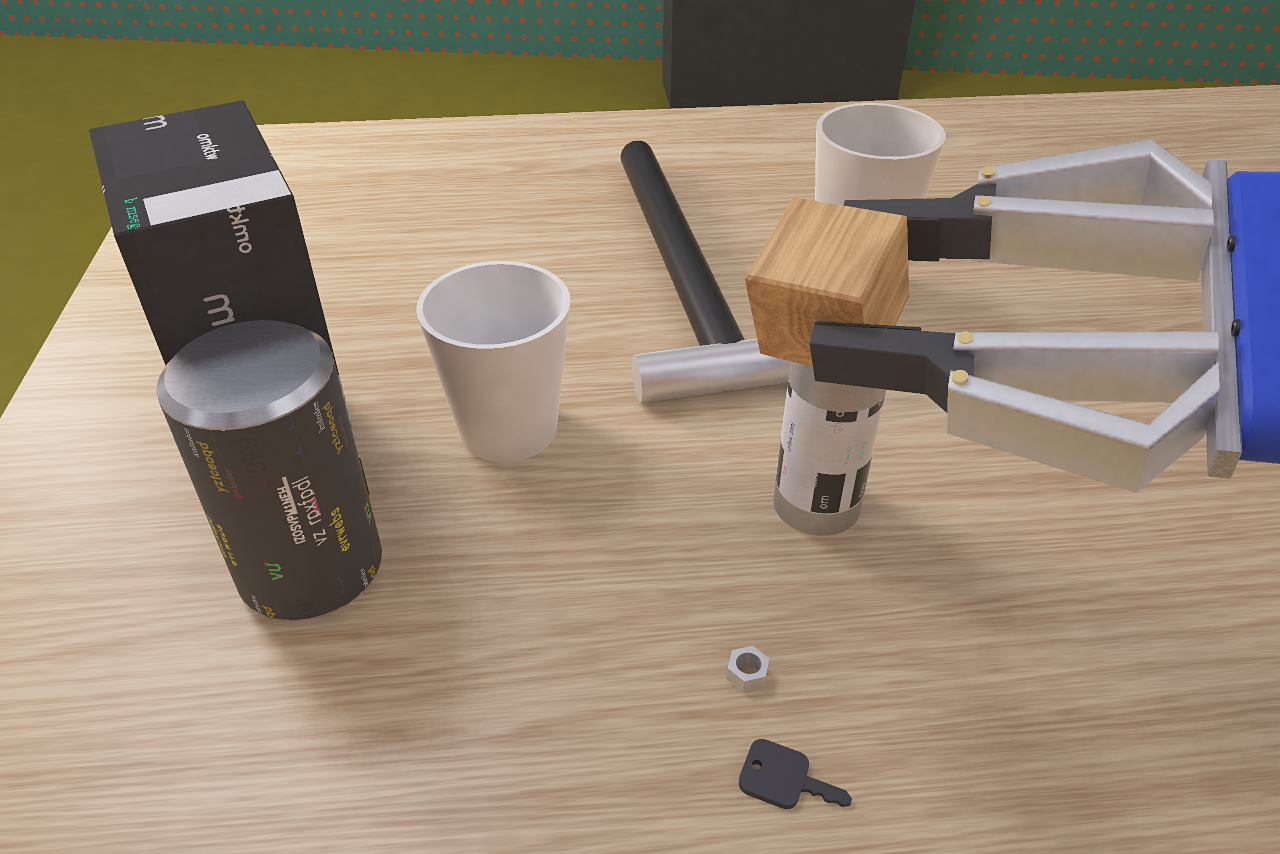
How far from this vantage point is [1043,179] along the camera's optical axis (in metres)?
0.339

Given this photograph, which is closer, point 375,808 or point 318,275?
point 375,808

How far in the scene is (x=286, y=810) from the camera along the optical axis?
381mm

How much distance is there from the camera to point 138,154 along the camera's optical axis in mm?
419

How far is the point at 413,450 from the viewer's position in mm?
531

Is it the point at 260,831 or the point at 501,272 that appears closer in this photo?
the point at 260,831

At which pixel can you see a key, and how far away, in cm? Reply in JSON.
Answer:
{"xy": [783, 777], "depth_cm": 38.8}

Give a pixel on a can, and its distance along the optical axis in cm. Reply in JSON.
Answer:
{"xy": [274, 465], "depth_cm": 38.3}

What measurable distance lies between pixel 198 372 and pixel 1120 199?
1.121 feet

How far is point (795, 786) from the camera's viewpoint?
1.263ft

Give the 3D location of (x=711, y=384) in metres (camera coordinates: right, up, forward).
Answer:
(0.039, 0.023, 0.551)

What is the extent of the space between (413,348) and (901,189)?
0.296m

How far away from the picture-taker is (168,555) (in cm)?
47.6

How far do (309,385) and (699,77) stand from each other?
2486 mm

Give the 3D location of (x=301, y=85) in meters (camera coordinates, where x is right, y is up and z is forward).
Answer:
(-0.965, 0.973, 2.858)

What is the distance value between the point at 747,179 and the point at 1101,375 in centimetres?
49.2

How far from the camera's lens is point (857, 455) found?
1.487 feet

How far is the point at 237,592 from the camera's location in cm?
45.9

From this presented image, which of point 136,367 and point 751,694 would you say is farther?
point 136,367
